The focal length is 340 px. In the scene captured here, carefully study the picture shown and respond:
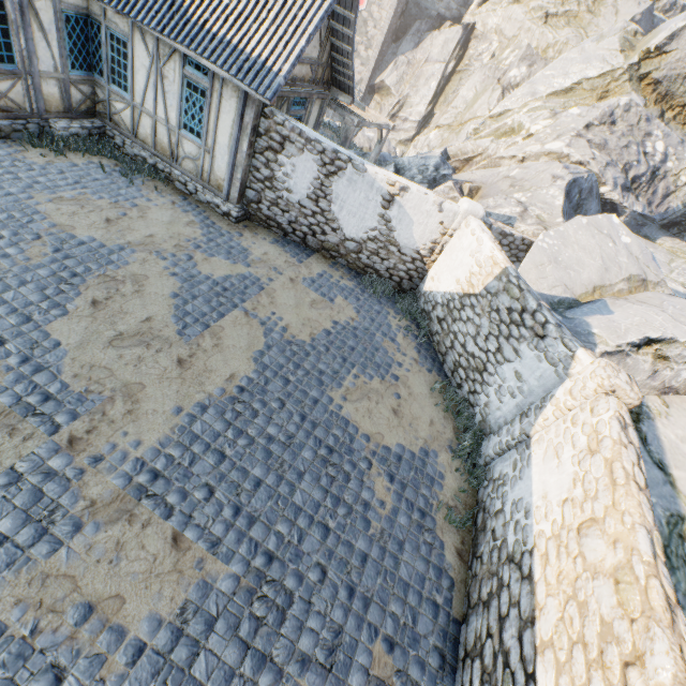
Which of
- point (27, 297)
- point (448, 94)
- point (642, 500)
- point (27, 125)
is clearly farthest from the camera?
point (448, 94)

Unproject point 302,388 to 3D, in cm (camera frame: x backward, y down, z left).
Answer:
(-701, 93, 82)

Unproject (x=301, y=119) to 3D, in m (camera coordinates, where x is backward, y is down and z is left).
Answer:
(-10.48, -6.83, 1.26)

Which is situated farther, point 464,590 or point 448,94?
point 448,94

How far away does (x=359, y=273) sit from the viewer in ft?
36.1

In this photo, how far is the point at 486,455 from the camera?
728cm

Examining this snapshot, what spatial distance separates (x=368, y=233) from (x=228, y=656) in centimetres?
950

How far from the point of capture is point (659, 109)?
19.7 m

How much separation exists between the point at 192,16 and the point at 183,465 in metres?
9.72

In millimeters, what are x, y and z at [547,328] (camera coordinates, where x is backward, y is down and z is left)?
(-6836, -288, -4070)

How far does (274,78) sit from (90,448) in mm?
8176

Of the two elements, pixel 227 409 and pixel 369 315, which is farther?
pixel 369 315

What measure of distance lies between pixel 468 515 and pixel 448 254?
6721 mm

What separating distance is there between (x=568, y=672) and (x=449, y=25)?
44193mm

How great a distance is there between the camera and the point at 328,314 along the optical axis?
29.4 feet

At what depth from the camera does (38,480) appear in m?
4.37

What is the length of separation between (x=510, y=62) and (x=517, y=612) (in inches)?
1354

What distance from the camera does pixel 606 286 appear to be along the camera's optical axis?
9055 mm

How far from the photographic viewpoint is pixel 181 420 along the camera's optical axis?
5598 mm

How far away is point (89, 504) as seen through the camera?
4410 millimetres

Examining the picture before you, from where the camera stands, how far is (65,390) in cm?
521

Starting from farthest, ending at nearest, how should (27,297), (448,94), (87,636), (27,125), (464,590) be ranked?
1. (448,94)
2. (27,125)
3. (27,297)
4. (464,590)
5. (87,636)

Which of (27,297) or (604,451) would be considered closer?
(604,451)
